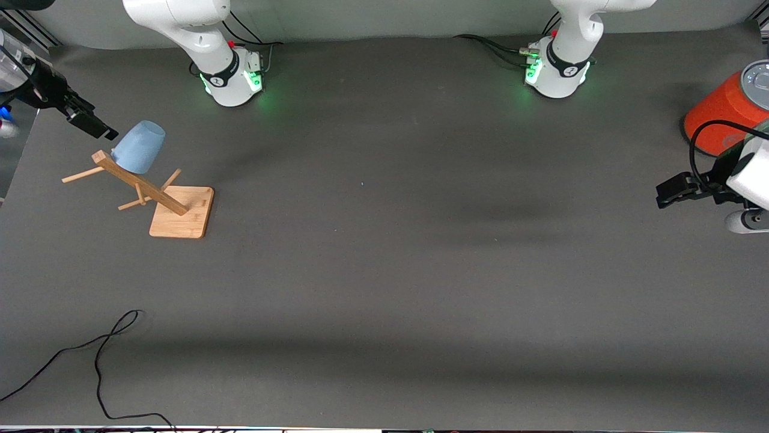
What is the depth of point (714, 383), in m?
0.924
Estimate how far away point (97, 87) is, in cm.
132.5
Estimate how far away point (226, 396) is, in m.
0.964
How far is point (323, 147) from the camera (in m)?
1.203
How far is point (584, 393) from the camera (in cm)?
93.3
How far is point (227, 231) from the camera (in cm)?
111.6
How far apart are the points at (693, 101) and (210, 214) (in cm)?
149.2
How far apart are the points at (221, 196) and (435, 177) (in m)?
0.635
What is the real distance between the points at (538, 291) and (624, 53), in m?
0.860
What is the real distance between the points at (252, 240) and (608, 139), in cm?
108.3
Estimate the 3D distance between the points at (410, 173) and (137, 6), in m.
0.791
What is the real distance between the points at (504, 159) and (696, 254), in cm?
55.2
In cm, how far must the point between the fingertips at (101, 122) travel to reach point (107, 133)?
6.3
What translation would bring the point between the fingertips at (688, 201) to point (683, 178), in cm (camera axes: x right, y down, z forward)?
-7.4, -3.0, -8.5
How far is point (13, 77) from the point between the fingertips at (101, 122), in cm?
19.9
